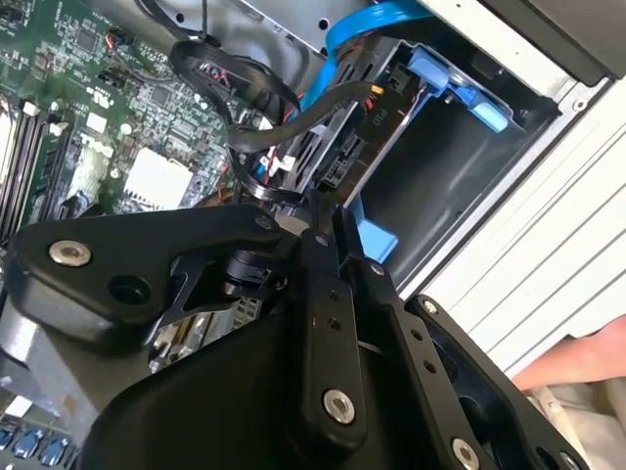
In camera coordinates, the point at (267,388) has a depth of 0.072 meters.
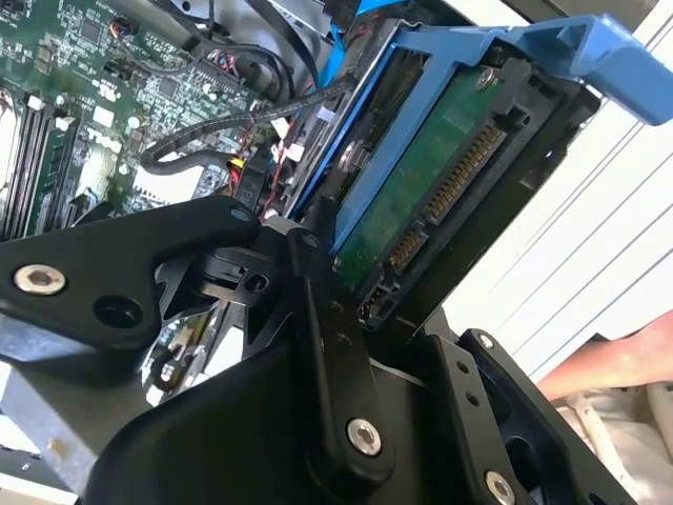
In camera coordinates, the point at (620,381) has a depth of 0.579 meters.
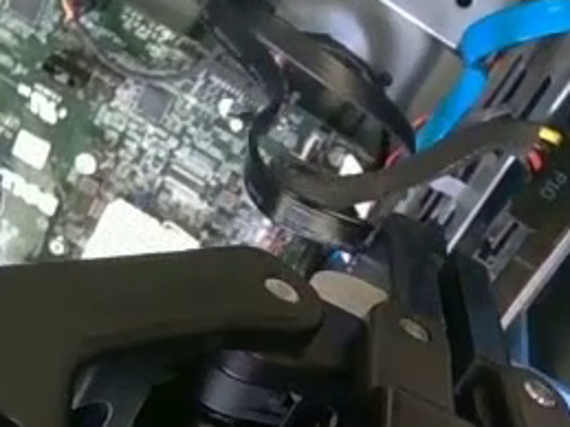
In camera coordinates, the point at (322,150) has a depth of 0.346 meters.
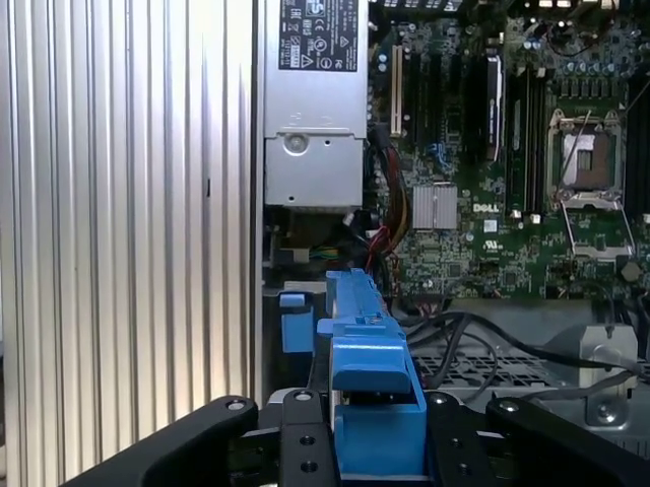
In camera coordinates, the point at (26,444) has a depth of 0.417 meters.
